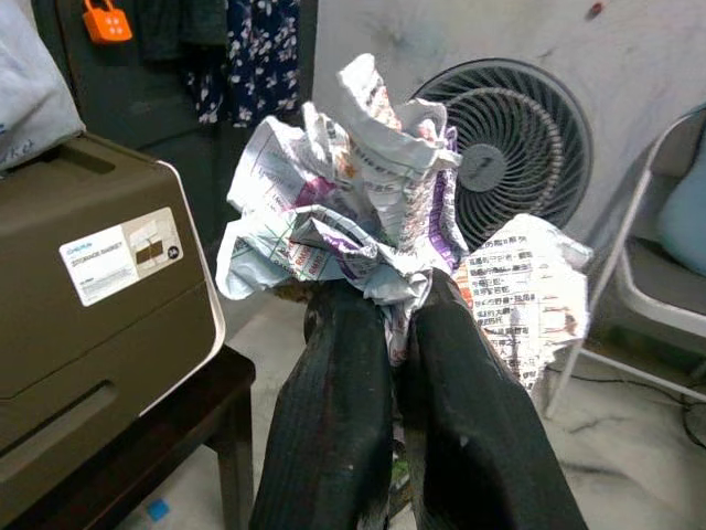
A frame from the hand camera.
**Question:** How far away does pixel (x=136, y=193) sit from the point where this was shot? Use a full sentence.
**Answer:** Pixel (x=136, y=193) lies at roughly 36.7 centimetres from the camera.

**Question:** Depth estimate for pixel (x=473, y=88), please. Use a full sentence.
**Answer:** In this image, the depth of pixel (x=473, y=88) is roughly 55.9 centimetres.

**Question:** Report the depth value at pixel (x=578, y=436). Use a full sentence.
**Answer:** Pixel (x=578, y=436) is at a depth of 104.5 centimetres.

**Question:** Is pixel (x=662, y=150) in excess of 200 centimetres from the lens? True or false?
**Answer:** false

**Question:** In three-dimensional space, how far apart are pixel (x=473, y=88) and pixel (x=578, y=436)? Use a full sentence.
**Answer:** Between pixel (x=473, y=88) and pixel (x=578, y=436), the distance is 87.5 centimetres.

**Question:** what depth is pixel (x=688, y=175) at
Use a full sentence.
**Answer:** Pixel (x=688, y=175) sits 99.4 centimetres from the camera.

